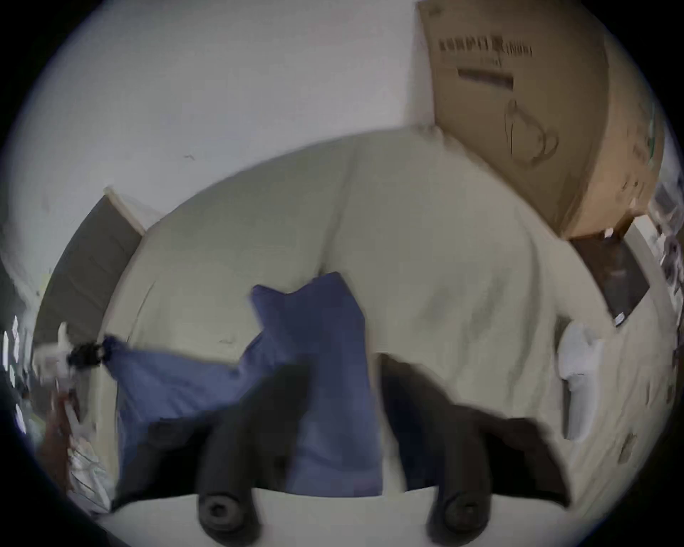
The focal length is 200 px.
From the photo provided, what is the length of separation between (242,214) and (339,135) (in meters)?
0.434

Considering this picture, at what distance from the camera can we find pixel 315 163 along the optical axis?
463 mm

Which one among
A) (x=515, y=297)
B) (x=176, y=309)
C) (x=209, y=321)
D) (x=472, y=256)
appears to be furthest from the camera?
(x=176, y=309)

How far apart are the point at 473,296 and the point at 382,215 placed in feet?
0.554

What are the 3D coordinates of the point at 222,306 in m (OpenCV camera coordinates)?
(-0.176, 0.049, 0.264)

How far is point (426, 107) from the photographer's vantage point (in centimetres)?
49.6

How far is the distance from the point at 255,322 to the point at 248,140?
0.662m

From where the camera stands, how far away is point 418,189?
0.303 meters

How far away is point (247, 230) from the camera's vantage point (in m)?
0.359

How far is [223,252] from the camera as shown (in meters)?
0.343

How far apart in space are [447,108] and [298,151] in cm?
48.5

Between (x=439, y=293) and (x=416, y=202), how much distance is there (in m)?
0.159

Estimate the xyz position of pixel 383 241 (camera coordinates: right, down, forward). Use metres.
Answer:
(0.054, -0.042, 0.255)

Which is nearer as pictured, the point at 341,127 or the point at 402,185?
the point at 402,185

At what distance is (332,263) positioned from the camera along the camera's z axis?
10.00 inches

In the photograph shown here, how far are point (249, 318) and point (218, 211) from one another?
1.282 feet

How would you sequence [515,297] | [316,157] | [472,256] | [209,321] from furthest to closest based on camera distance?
[316,157]
[209,321]
[472,256]
[515,297]

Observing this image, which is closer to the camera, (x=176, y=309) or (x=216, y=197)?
(x=176, y=309)

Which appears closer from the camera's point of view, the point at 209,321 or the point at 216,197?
the point at 209,321

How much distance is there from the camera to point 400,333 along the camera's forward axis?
0.183m

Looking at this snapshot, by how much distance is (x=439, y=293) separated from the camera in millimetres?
195

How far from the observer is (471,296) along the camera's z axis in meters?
0.183

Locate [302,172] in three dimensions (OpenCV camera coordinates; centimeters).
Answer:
(-9.5, -24.7, 44.9)
